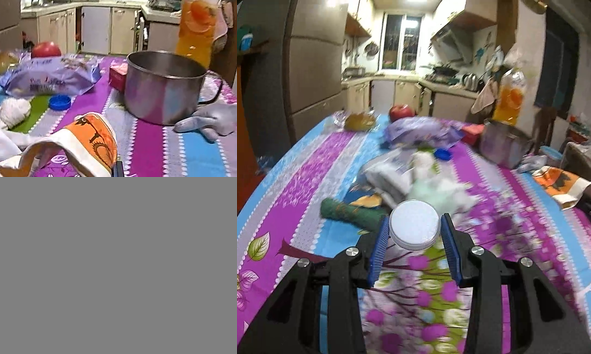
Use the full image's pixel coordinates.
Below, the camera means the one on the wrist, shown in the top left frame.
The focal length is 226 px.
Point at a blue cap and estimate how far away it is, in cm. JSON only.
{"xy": [59, 102], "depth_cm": 40.2}
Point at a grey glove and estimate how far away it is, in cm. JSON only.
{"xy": [219, 118], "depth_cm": 32.4}
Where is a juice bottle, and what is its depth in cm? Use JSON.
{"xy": [200, 16], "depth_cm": 41.1}
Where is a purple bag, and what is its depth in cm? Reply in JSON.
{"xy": [54, 79], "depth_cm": 41.6}
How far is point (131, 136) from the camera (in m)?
0.334
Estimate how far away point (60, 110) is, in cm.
38.9
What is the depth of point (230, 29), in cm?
117.2
